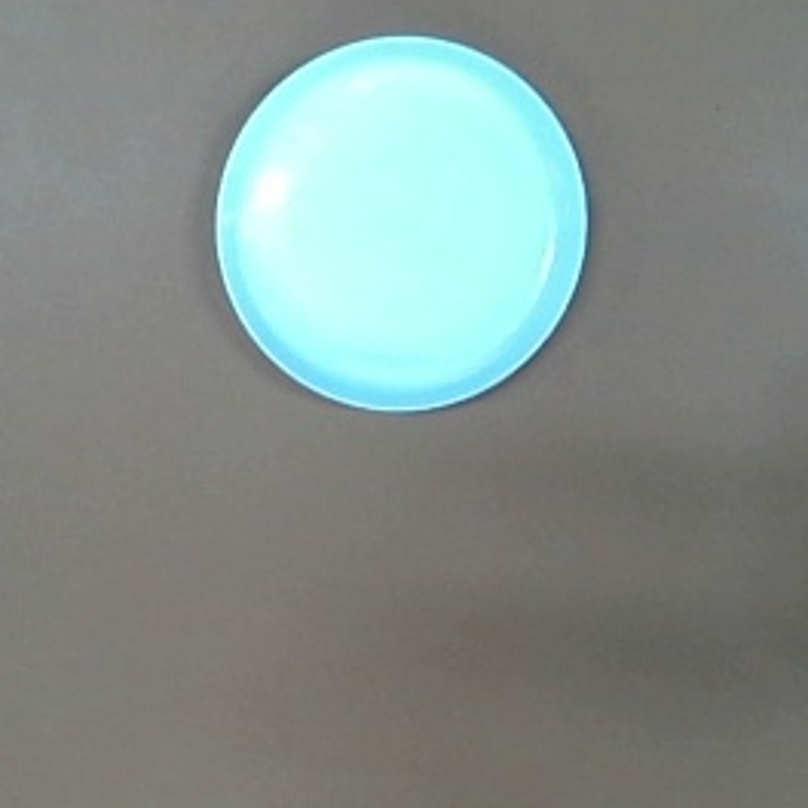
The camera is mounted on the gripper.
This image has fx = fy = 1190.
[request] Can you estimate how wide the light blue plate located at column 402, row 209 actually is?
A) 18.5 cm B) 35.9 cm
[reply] A)
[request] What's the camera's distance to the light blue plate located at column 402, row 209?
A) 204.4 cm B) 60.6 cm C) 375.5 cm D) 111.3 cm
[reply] B)
